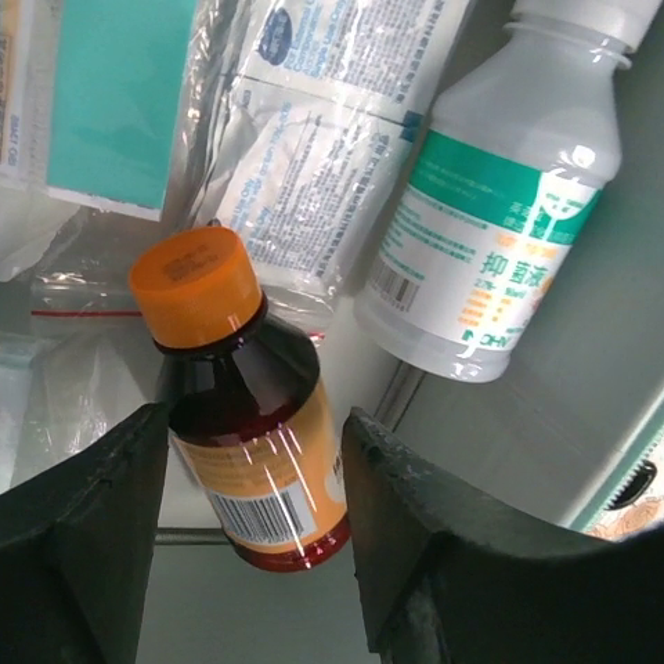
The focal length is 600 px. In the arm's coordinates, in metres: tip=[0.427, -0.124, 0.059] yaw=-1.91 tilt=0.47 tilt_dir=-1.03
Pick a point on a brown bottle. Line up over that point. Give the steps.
Brown bottle: at (251, 425)
Going straight down, the gripper lands at: (251, 413)
Offset right in the image ≈ -0.004 m
Offset up in the image ≈ 0.004 m
Image right, in the arm's axes = (cos(yaw), sin(yaw)) = (cos(-1.91), sin(-1.91)) = (-0.333, -0.943)
Image up, in the arm's axes = (-sin(yaw), cos(yaw)) = (0.943, -0.333)
Move = offset right × image right + offset up × image up = -0.004 × (-0.333, -0.943) + 0.004 × (0.943, -0.333) = (0.005, 0.002) m
Goal = tip + move = (0.427, -0.124) + (0.005, 0.002) = (0.432, -0.122) m
Length of the move = √(0.005² + 0.002²) = 0.005 m
Lined up to begin with (within 0.02 m)? 0.005 < 0.02, so yes
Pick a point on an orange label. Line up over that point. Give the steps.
Orange label: at (271, 477)
Going straight down, the gripper lands at: (251, 413)
Offset right in the image ≈ 0.001 m
Offset up in the image ≈ -0.013 m
Image right, in the arm's axes = (cos(yaw), sin(yaw)) = (cos(-1.91), sin(-1.91)) = (-0.333, -0.943)
Image up, in the arm's axes = (-sin(yaw), cos(yaw)) = (0.943, -0.333)
Move = offset right × image right + offset up × image up = 0.001 × (-0.333, -0.943) + (-0.013) × (0.943, -0.333) = (-0.013, 0.003) m
Goal = tip + move = (0.427, -0.124) + (-0.013, 0.003) = (0.414, -0.121) m
Length of the move = √((-0.013)² + 0.003²) = 0.013 m
Lined up to begin with (within 0.02 m)? 0.013 < 0.02, so yes
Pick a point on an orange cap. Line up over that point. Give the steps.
Orange cap: at (194, 280)
Going straight down, the gripper lands at: (251, 413)
Offset right in the image ≈ -0.013 m
Offset up in the image ≈ 0.039 m
Image right, in the arm's axes = (cos(yaw), sin(yaw)) = (cos(-1.91), sin(-1.91)) = (-0.333, -0.943)
Image up, in the arm's axes = (-sin(yaw), cos(yaw)) = (0.943, -0.333)
Move = offset right × image right + offset up × image up = -0.013 × (-0.333, -0.943) + 0.039 × (0.943, -0.333) = (0.041, -0.001) m
Goal = tip + move = (0.427, -0.124) + (0.041, -0.001) = (0.468, -0.125) m
Length of the move = √(0.041² + (-0.001)²) = 0.041 m
Lined up to begin with (within 0.02 m)? 0.041 ≥ 0.02, so no
